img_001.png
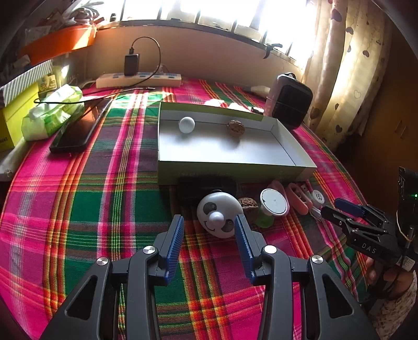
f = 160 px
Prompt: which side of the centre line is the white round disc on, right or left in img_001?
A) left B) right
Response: B

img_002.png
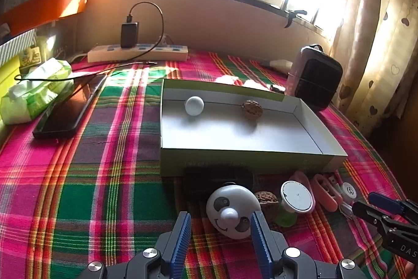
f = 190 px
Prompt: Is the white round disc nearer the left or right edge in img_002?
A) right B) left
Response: A

